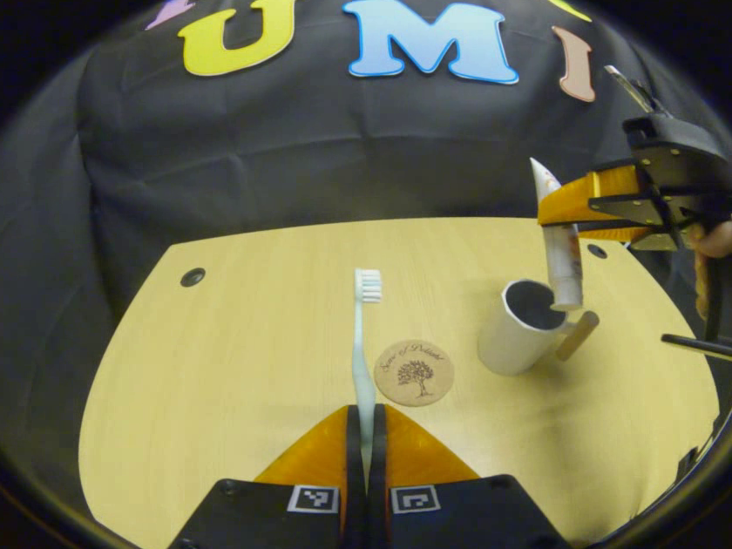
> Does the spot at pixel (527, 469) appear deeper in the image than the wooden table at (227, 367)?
No
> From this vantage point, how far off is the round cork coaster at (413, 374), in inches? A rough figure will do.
12 inches
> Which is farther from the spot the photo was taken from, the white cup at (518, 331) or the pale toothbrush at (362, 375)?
The white cup
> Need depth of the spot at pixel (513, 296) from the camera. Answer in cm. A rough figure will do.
30 centimetres
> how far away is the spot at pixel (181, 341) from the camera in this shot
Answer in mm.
357 millimetres
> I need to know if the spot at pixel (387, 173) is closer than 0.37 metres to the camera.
No
